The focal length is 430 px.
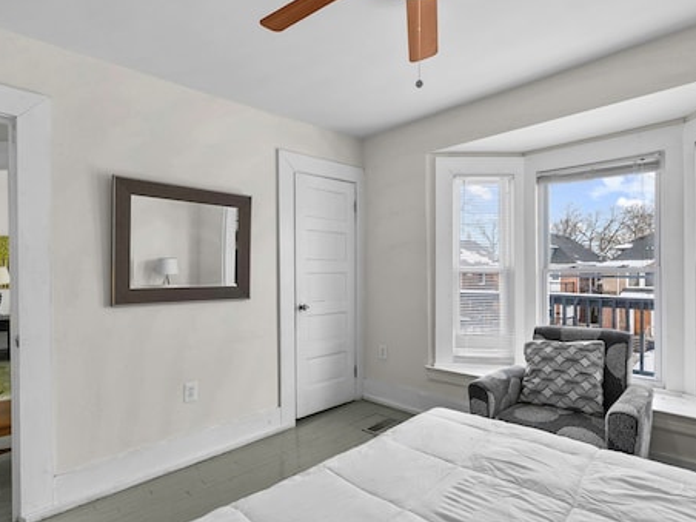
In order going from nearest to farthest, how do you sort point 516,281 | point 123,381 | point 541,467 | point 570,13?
1. point 541,467
2. point 570,13
3. point 123,381
4. point 516,281

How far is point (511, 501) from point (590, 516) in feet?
0.66

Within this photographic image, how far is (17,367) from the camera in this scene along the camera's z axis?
2189mm

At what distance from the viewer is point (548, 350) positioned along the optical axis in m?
2.82

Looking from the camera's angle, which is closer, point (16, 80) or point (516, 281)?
point (16, 80)

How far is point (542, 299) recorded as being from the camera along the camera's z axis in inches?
140

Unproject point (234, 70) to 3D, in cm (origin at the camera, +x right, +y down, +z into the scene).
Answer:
(-71, -120, 267)

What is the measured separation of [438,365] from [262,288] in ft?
5.33

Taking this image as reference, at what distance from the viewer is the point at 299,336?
364 cm

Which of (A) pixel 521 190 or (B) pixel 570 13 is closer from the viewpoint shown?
(B) pixel 570 13

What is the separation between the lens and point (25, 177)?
7.28 feet

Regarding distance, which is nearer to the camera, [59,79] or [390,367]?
[59,79]

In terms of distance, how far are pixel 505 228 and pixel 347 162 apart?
1544 millimetres

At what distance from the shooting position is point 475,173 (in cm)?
368

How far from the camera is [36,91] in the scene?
89.4 inches

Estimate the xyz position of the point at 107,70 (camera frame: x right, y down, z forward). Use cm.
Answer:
(-145, -114, 253)

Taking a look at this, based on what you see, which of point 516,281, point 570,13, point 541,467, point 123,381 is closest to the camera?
point 541,467

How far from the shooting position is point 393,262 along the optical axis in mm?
3954

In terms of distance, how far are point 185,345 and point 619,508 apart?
2.49 meters

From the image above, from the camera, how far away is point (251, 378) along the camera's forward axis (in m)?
3.25

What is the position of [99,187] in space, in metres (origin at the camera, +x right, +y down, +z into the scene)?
(-1.47, -0.44, 2.49)

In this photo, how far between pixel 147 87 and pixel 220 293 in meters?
1.44

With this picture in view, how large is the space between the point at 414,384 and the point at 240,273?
181 centimetres
